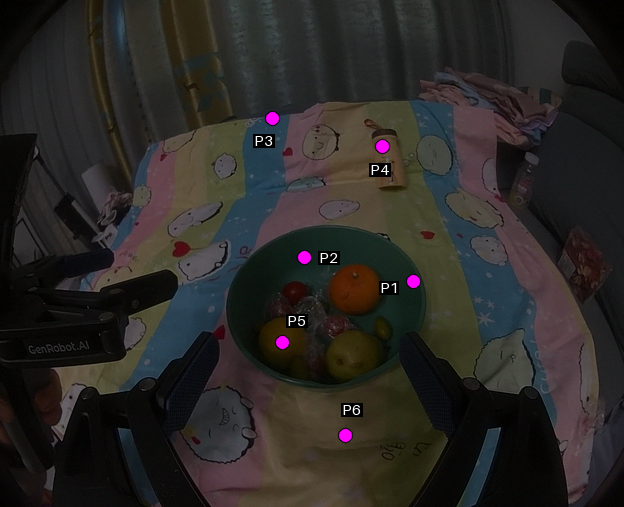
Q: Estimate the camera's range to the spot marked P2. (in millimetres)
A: Roughly 329 millimeters.
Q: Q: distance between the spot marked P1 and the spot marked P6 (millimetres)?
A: Roughly 176 millimeters.
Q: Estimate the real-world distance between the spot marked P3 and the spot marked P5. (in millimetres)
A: Roughly 603 millimeters.
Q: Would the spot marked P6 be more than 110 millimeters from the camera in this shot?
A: Yes.
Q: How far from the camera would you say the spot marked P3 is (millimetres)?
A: Roughly 576 millimeters.
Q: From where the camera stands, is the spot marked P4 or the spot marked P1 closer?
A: The spot marked P1.
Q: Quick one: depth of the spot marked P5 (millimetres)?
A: Roughly 236 millimeters.
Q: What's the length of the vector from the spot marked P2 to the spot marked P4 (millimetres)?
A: Roughly 354 millimeters.
